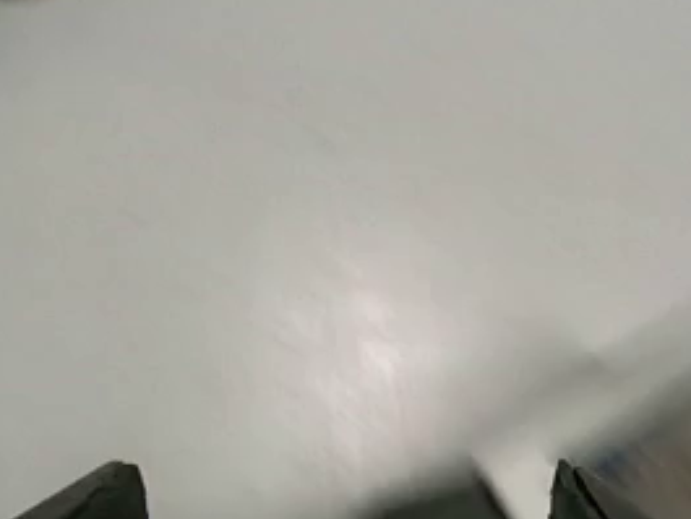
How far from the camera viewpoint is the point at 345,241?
0.398 meters

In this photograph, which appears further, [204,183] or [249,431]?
[204,183]

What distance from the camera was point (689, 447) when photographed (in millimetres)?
250

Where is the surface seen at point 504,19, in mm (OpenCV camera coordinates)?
(67, -100, 441)

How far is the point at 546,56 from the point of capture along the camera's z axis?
1.440 feet

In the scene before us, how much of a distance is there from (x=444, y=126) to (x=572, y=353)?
0.344 feet

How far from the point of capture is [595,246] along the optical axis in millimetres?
415

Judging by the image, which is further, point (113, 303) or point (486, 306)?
point (486, 306)

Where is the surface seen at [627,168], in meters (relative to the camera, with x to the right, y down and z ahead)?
(0.118, -0.037, 0.429)

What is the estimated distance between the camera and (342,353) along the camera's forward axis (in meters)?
0.384

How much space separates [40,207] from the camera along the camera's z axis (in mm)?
382

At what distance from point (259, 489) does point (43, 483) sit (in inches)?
2.95

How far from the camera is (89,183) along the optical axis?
388mm

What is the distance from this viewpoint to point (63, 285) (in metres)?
0.374

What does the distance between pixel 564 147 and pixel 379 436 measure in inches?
5.73

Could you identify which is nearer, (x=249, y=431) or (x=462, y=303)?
(x=249, y=431)

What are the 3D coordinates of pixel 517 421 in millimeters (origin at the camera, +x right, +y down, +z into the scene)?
(66, 62, 387)

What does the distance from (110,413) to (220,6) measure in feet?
0.550

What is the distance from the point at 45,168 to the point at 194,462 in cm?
12.2

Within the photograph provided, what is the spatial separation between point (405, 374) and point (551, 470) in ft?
0.458

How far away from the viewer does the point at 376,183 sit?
0.408 meters
